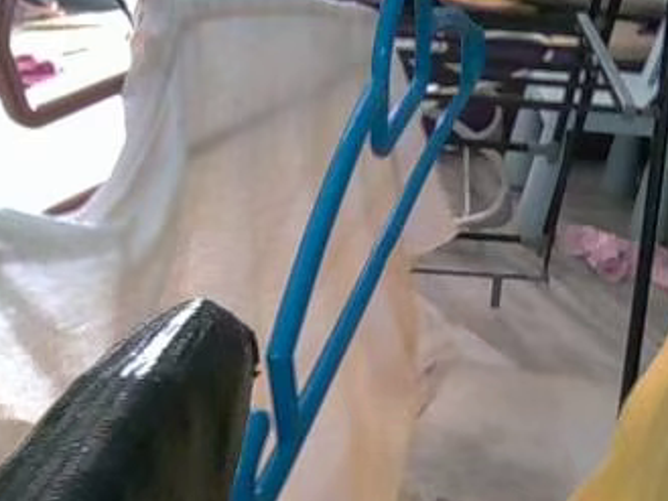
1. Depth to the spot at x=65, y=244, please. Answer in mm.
Estimated at 293 mm.
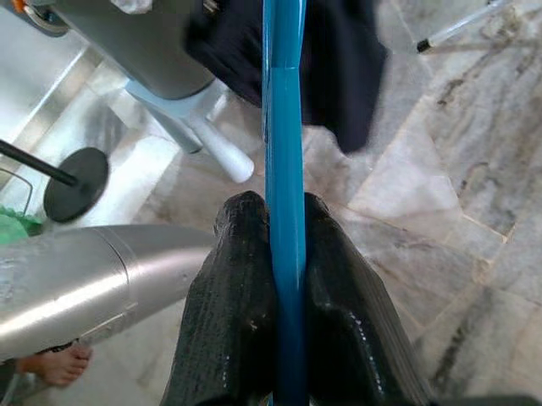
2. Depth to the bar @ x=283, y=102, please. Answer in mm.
Estimated at 78 mm.
